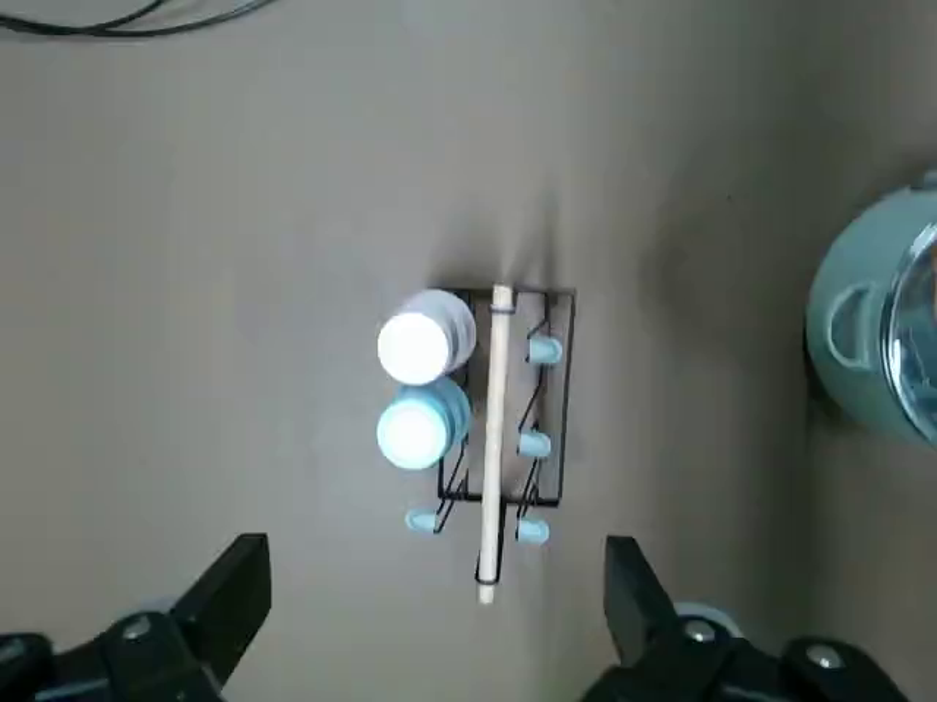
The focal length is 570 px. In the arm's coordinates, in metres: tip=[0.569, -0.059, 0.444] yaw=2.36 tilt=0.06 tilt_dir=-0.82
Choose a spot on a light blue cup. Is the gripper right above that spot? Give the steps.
Light blue cup: pixel (428, 417)
Going straight down, the gripper lands at: (488, 382)
Gap right in the picture ≈ -0.047 m
Gap up in the picture ≈ -0.030 m
Picture right, in the arm's axes = (cos(yaw), sin(yaw)) = (cos(2.36), sin(2.36)) = (-0.710, 0.704)
Picture up, in the arm's axes = (-sin(yaw), cos(yaw)) = (-0.704, -0.710)
Move = gap right * picture right + gap up * picture up = -0.047 * (-0.710, 0.704) + (-0.030) * (-0.704, -0.710) = (0.054, -0.012) m
New position = tip + move = (0.569, -0.059) + (0.054, -0.012) = (0.623, -0.071) m
Length of the move = sqrt(0.054^2 + (-0.012)^2) = 0.055 m
Lined up (within 0.02 m)? 0.055 >= 0.02, so no
